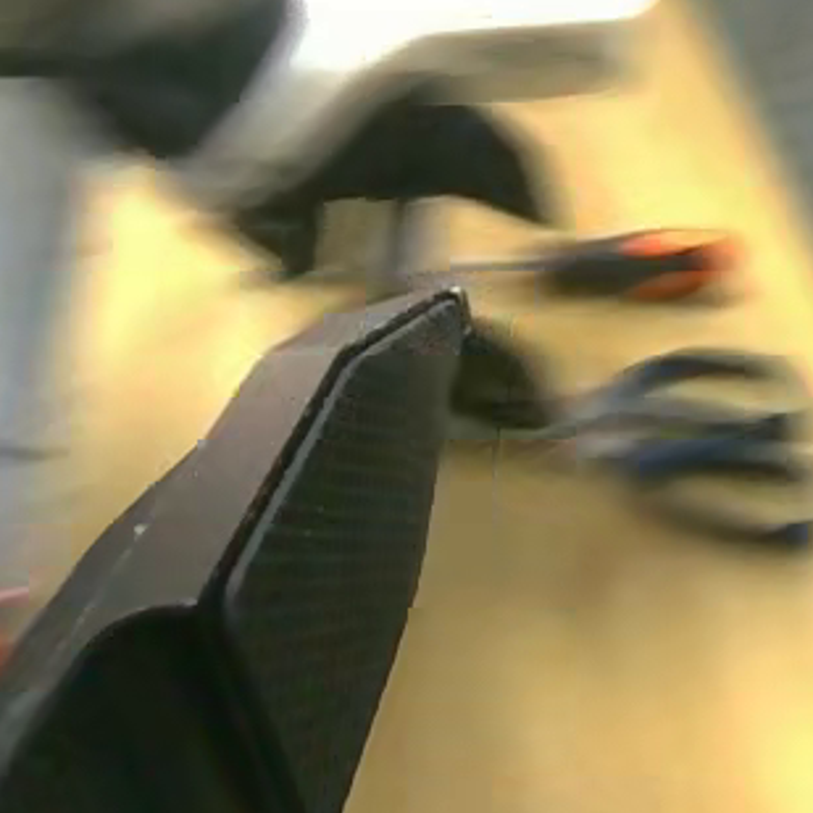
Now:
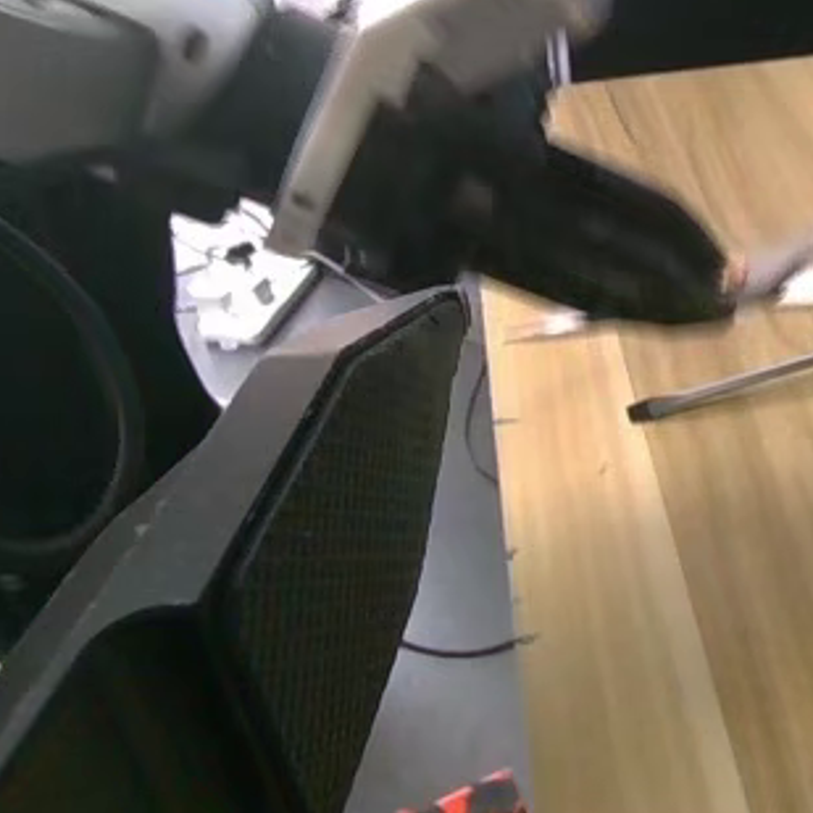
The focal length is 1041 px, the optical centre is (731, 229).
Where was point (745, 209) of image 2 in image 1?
hidden
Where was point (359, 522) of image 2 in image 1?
on the gripper
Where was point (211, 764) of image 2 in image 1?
on the gripper
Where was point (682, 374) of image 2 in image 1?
hidden
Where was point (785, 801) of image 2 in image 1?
hidden
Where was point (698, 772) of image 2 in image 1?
hidden
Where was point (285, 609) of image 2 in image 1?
on the gripper
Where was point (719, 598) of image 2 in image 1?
hidden
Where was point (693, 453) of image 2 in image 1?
hidden
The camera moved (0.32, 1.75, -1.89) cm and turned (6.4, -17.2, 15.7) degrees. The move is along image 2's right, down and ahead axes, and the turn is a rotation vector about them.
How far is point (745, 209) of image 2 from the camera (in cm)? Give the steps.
Same point in image 1: hidden, so can't triangulate
Depth ≈ 51.9 cm
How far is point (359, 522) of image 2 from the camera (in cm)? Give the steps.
Same point in image 1: it moves with the camera, so can't triangulate
Depth ≈ 7.8 cm
